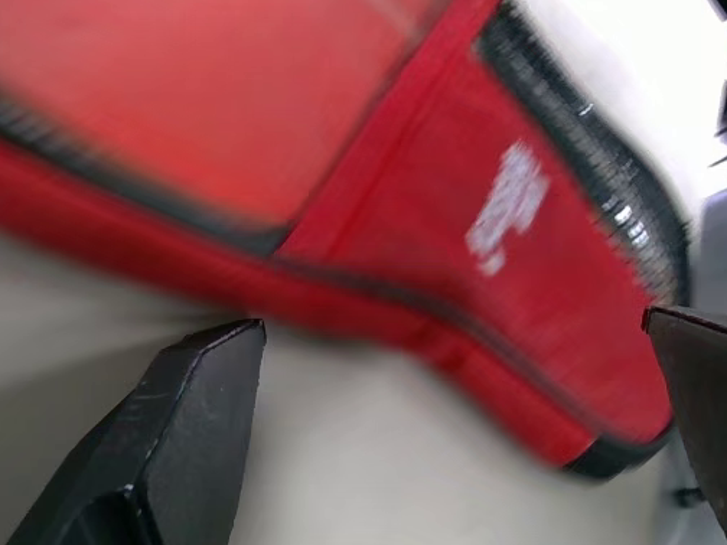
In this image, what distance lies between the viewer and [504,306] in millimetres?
127

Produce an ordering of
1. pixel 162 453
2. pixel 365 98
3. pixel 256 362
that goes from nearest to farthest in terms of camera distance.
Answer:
pixel 162 453
pixel 256 362
pixel 365 98

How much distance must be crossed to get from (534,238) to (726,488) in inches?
2.99

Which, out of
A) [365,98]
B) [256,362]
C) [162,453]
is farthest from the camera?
[365,98]

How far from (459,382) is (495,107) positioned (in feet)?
0.232

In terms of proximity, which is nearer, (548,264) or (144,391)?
(144,391)

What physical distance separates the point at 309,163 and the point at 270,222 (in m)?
0.017

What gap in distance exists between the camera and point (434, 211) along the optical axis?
121 mm

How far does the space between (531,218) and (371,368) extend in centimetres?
5.8

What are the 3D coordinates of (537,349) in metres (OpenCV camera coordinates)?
(0.040, 0.018, 0.130)

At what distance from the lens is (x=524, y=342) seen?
0.128 metres

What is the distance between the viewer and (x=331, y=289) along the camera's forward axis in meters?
0.104

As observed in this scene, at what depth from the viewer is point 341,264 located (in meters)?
0.105

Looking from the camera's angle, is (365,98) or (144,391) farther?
(365,98)

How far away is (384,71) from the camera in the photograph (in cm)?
13.1

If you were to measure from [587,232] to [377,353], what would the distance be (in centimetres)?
7.6

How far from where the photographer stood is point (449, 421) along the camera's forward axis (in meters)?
0.132

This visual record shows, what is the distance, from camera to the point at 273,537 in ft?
0.321

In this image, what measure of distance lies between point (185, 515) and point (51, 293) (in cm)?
4.1

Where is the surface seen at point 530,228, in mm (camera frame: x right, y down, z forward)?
(42, -11, 142)

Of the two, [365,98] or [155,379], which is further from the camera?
[365,98]

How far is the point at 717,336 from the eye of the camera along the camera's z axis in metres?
0.081

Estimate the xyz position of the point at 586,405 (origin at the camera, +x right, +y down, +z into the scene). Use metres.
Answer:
(0.054, 0.033, 0.135)
